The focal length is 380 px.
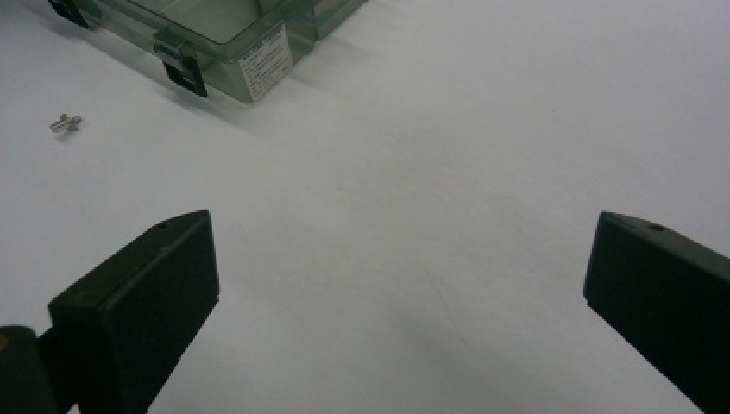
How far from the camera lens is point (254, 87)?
0.660 feet

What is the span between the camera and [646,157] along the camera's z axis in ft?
0.614

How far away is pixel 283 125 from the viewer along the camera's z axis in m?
0.205

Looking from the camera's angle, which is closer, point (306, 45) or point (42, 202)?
point (42, 202)

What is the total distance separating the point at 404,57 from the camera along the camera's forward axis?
0.748 feet

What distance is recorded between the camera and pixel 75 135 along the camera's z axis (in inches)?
8.16

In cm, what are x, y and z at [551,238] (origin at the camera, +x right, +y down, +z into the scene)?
(8.3, 1.4, 16.8)

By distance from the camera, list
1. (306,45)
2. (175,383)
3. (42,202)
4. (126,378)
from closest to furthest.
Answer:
1. (126,378)
2. (175,383)
3. (42,202)
4. (306,45)

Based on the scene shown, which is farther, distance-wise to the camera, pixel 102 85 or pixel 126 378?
pixel 102 85

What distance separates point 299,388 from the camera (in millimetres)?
142

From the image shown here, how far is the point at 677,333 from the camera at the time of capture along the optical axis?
0.223ft

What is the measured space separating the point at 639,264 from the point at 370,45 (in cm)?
20.2

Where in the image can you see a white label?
[268, 57]

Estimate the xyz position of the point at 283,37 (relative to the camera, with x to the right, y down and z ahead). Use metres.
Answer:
(-0.043, -0.091, 0.200)

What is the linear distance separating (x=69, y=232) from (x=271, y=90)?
0.125 meters

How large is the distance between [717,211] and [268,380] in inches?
8.29

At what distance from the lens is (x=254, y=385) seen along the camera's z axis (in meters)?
0.143

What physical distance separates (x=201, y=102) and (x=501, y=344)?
7.85 inches
